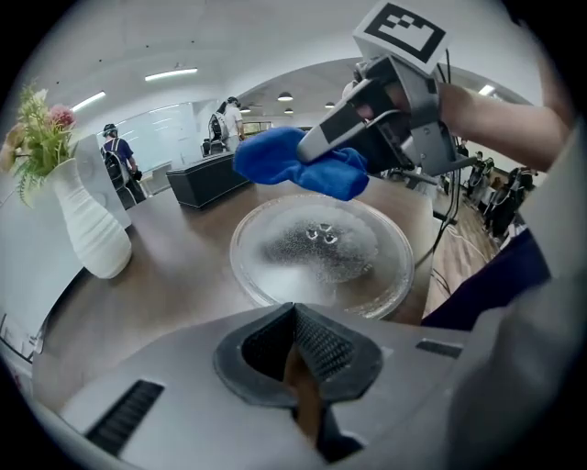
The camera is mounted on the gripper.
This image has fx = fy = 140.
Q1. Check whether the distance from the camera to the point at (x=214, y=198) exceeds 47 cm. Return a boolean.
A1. false

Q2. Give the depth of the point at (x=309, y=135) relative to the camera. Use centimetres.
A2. Its depth is about 11.9 cm.

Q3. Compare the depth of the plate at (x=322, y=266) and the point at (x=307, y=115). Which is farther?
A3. The point at (x=307, y=115) is the more distant one.

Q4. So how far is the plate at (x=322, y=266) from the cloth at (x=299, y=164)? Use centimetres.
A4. About 11.8 cm.

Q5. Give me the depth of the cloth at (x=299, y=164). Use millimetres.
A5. Approximately 142 mm.

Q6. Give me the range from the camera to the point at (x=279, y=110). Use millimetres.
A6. 3786 mm.

